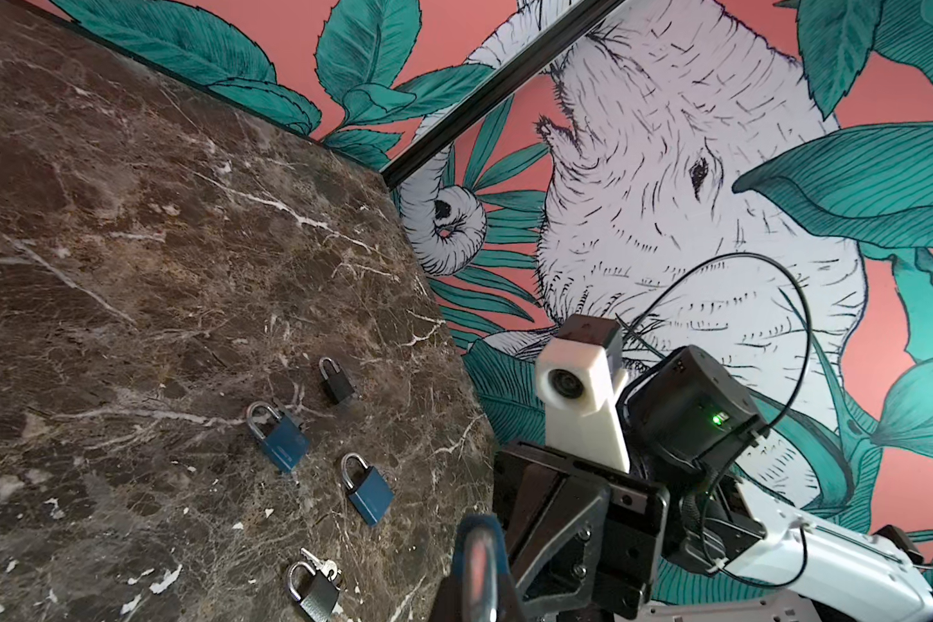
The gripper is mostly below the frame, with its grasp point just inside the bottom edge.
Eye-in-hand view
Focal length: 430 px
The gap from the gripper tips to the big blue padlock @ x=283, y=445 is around 34.0 cm.
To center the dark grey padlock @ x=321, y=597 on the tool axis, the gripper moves 12.4 cm to the left and 24.6 cm down.
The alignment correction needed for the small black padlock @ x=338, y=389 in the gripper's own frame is 14.4 cm to the left and 16.4 cm down.
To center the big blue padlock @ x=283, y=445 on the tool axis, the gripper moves 16.7 cm to the left and 15.8 cm down.
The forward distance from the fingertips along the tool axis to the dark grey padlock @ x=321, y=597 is 17.6 cm.
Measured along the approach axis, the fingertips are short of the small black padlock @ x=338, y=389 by 35.2 cm.
